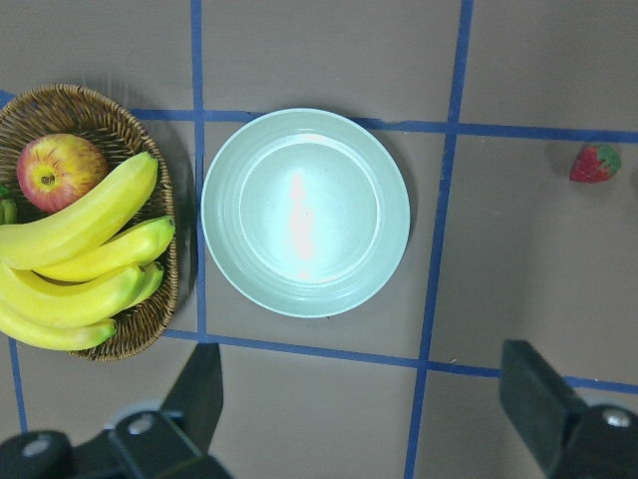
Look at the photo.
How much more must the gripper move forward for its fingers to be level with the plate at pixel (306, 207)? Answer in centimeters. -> 29.4 cm
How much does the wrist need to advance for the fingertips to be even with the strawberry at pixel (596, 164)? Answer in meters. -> 0.238 m
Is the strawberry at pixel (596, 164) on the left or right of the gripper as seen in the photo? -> right
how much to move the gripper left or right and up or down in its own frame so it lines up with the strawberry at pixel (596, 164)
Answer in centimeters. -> 20.2 cm right, 5.2 cm up
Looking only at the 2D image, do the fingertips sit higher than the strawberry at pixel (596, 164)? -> no
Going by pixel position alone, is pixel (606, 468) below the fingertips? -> yes
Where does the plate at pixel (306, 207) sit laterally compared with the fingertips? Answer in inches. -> 1.5 in left
